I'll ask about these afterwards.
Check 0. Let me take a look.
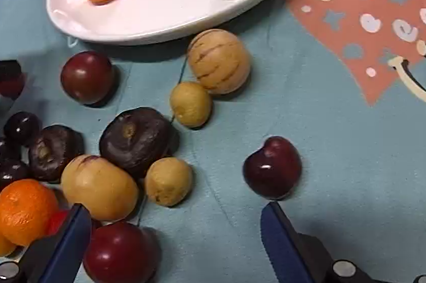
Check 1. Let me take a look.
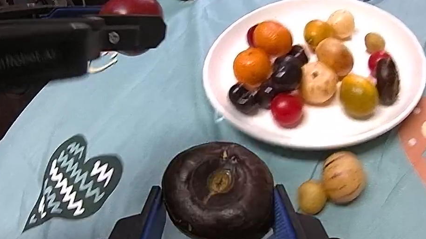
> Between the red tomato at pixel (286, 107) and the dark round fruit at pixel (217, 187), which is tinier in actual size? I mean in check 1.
The red tomato
